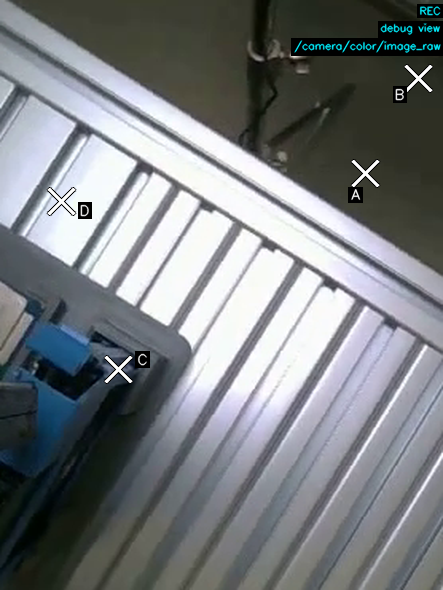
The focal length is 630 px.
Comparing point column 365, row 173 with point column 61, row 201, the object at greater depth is point column 365, row 173.
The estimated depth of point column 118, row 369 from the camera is 24.6 cm.
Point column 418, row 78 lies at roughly 122.4 cm from the camera.
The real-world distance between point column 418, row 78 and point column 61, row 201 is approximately 105.1 cm.
